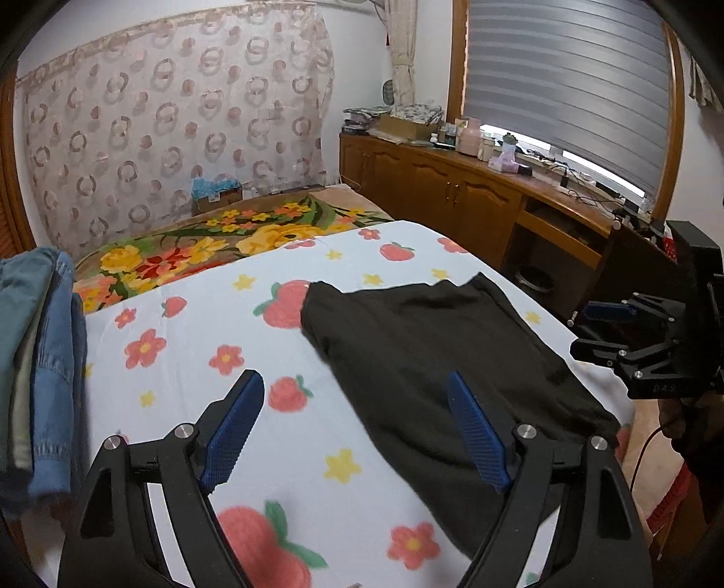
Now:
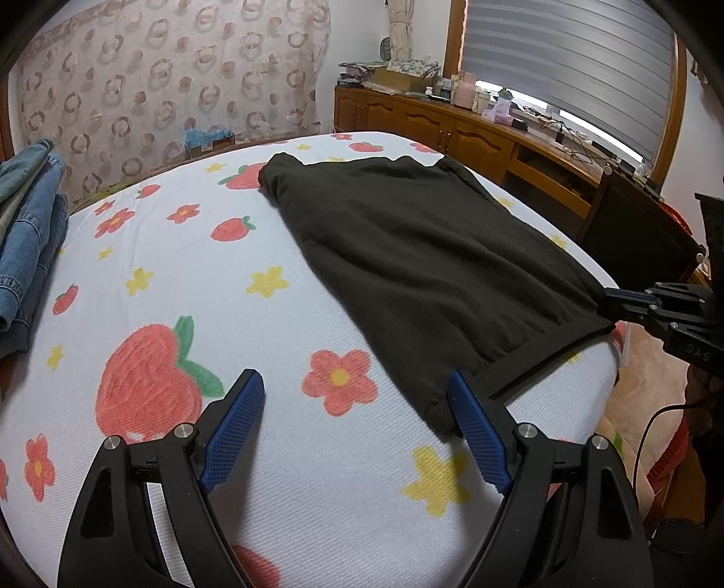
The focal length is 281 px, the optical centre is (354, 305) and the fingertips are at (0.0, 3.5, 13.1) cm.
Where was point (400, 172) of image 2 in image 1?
[440, 302]
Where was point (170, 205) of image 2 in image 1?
[206, 339]
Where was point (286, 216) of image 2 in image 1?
[340, 379]
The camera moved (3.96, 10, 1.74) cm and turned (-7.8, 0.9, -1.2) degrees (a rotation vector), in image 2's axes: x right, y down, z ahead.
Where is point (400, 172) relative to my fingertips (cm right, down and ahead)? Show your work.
Match in image 1: (440, 302)
Lens distortion: too large to triangulate
Depth by eye ≈ 25.6 cm
Right of the camera ≈ 4.6 cm
Down from the camera ≈ -13.4 cm
Offset = (right, down, depth) - fingertips = (4.6, -13.4, 25.6) - (0.0, 3.5, 13.1) = (4.6, -16.9, 12.5) cm
If I closed now, would that point be between the fingertips? no
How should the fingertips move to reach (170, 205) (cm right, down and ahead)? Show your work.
Match in image 1: (206, 339)
Lens distortion: too large to triangulate
Depth by eye ≈ 22.7 cm
Right of the camera ≈ -18.8 cm
Down from the camera ≈ -10.2 cm
Offset = (right, down, depth) - fingertips = (-18.8, -10.2, 22.7) - (0.0, 3.5, 13.1) = (-18.8, -13.7, 9.6) cm
If I closed now, would that point be between the fingertips? no
